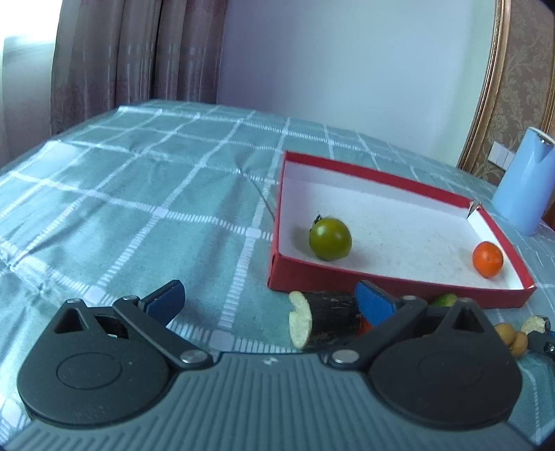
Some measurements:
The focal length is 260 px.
the surface at x=61, y=164 depth - 10.4 inches
camera-nearest of the surface at x=468, y=267 and the surface at x=89, y=100 - The surface at x=468, y=267
lens-to-surface at x=402, y=144 distance - 40.5 inches
depth to the surface at x=124, y=241 - 7.3 inches
